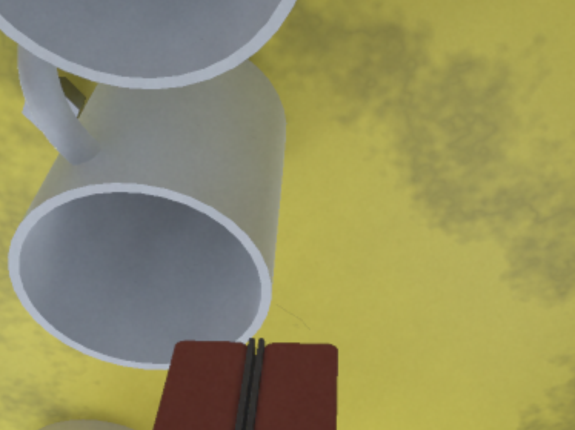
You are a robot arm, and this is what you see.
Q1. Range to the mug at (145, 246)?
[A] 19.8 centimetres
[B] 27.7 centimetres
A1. B

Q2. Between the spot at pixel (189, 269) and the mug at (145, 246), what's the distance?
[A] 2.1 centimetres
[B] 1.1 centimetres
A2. A

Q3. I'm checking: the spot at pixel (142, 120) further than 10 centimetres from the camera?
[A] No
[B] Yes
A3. B

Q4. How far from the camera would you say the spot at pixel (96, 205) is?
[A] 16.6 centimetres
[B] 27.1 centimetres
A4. B

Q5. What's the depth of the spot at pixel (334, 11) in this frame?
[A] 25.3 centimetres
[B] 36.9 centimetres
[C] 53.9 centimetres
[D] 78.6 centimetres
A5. A

